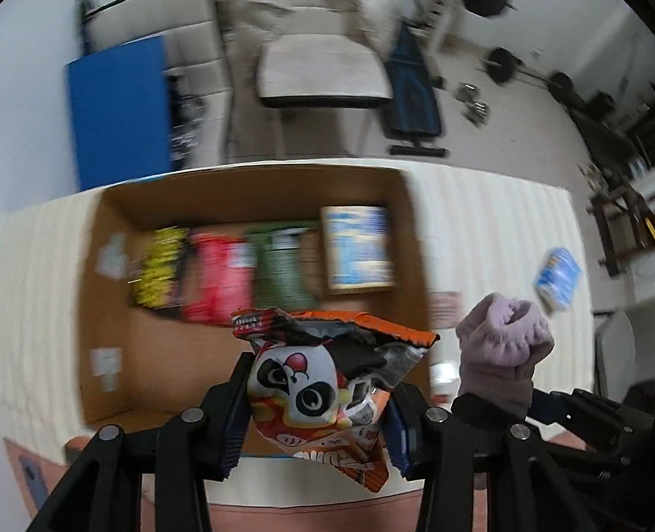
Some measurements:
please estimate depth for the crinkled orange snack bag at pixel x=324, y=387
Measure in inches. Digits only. 3.3
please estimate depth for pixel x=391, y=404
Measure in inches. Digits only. 3.3
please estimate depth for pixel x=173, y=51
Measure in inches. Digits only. 22.7
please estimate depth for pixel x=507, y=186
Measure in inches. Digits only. 16.6
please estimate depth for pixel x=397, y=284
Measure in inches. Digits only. 11.7
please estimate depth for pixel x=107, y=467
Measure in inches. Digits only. 1.7
